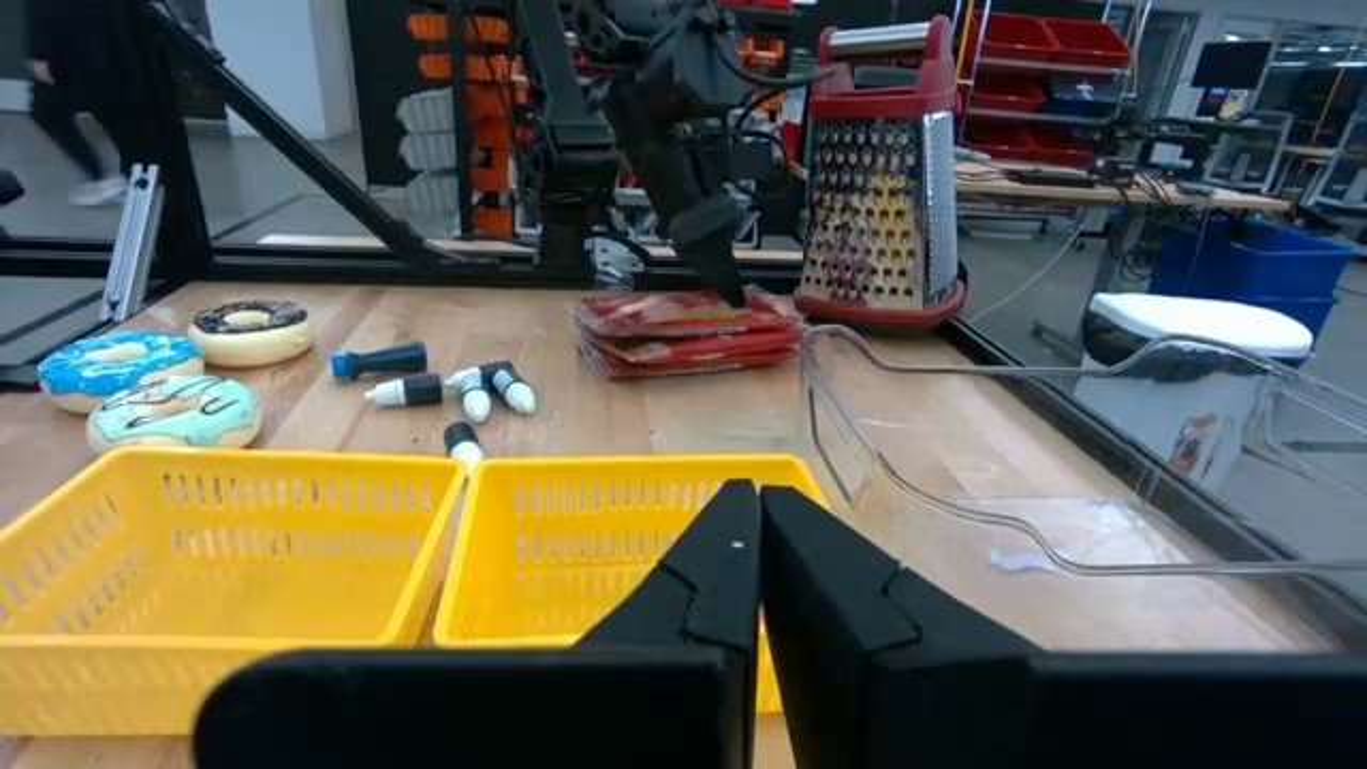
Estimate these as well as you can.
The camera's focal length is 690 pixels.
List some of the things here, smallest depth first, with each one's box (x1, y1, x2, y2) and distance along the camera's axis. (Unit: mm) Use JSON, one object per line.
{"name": "yellow plastic basket", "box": [0, 449, 463, 735], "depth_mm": 301}
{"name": "yellow plastic basket", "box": [434, 455, 827, 713], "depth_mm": 323}
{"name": "frosted toy donut", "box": [88, 376, 263, 453], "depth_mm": 388}
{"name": "white black small bottle", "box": [444, 421, 485, 472], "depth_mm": 403}
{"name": "frosted toy donut", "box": [38, 331, 203, 414], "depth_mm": 416}
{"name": "clear plastic container", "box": [801, 327, 1367, 652], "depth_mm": 428}
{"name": "white black small bottle", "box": [444, 367, 491, 423], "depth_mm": 471}
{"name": "white black small bottle", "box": [481, 361, 536, 414], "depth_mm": 483}
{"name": "frosted toy donut", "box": [188, 299, 312, 367], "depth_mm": 498}
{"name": "metal box grater", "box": [797, 17, 965, 327], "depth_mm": 609}
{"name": "blue plastic bin", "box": [1158, 220, 1354, 301], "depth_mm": 2465}
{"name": "blue plastic bin", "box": [1149, 267, 1337, 340], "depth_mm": 2643}
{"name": "red plastic bin", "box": [970, 13, 1059, 62], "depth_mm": 4231}
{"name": "red plastic bin", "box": [1042, 17, 1132, 68], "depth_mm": 4294}
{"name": "computer monitor", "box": [1192, 41, 1271, 90], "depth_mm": 4367}
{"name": "red plastic bin", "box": [972, 73, 1047, 113], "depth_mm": 4379}
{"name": "red plastic bin", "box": [963, 122, 1036, 160], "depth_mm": 4385}

